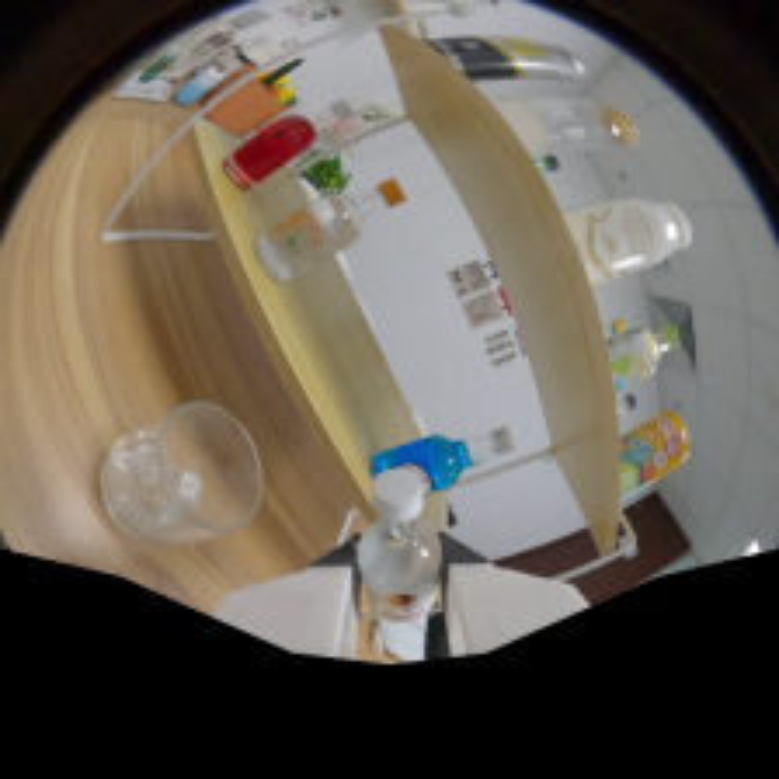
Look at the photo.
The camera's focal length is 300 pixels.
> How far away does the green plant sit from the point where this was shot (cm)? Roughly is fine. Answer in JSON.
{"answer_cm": 108}
